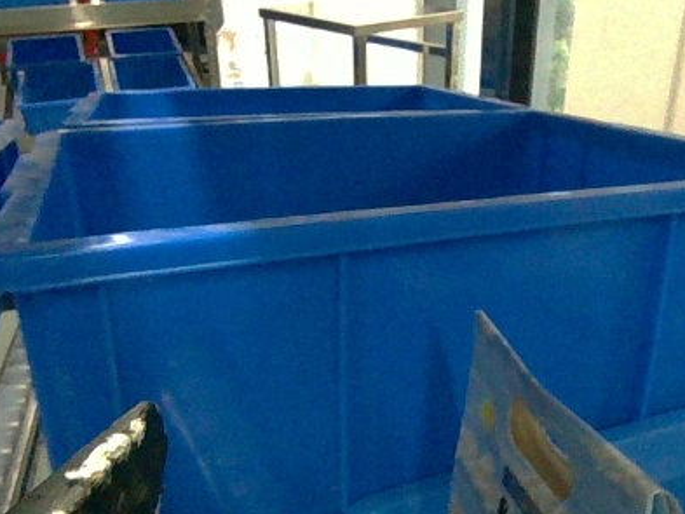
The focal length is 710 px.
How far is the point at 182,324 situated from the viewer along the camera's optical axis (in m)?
0.301

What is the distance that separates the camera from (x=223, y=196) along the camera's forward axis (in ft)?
2.084

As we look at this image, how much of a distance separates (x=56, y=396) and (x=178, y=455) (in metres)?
0.060

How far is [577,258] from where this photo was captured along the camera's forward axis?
1.177 feet

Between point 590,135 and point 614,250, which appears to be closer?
point 614,250

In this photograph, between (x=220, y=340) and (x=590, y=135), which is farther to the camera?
(x=590, y=135)

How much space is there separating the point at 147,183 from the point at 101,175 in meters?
0.036

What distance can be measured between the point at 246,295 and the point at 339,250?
0.144 ft

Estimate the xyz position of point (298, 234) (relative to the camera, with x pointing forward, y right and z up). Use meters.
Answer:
(0.298, -0.018, 0.010)

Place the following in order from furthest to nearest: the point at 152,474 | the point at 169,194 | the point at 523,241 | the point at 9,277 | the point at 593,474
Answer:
1. the point at 169,194
2. the point at 523,241
3. the point at 9,277
4. the point at 593,474
5. the point at 152,474

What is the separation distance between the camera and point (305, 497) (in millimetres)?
351

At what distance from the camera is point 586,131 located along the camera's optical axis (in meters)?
0.644

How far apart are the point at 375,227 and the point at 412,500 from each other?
15.2 centimetres

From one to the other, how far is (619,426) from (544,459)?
0.219 metres

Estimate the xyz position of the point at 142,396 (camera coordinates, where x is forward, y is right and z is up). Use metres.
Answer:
(0.306, -0.085, -0.059)

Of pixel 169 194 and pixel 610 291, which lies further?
pixel 169 194

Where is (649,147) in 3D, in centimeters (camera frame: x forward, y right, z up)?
(56.7, 25.5, 9.2)

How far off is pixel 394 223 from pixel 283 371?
85 millimetres

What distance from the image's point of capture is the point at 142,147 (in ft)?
1.968

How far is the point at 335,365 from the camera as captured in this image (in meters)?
0.331

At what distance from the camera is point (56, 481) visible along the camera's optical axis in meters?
0.082

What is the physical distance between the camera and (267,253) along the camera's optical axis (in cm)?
29.5

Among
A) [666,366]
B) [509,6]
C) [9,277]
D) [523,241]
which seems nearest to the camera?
[9,277]
